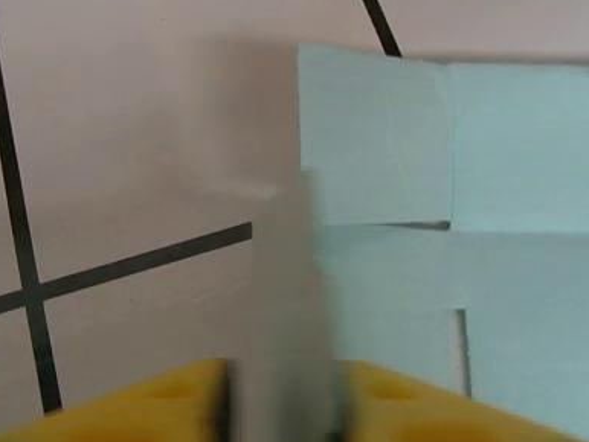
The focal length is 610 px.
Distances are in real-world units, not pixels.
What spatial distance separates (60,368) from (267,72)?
0.085 meters

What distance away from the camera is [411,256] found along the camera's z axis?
141 millimetres

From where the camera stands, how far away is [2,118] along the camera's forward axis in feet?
0.476

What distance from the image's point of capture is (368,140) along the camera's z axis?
148 millimetres

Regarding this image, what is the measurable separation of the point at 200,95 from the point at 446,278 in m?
0.074

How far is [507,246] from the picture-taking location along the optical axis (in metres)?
0.142

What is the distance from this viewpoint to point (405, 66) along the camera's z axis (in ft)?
0.503

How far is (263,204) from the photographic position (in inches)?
5.61

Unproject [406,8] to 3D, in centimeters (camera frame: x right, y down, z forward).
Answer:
(3.0, -5.7, 15.8)

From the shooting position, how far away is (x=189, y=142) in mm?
146

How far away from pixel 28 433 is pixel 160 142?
87 mm

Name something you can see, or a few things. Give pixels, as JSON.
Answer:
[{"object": "box", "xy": [280, 302]}]

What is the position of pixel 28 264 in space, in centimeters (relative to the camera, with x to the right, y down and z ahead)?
(-6.1, 1.0, 13.6)

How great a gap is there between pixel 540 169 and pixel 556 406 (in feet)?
0.176

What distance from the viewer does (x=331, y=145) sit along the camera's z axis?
0.147 m

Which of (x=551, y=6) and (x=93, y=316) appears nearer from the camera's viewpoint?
(x=93, y=316)
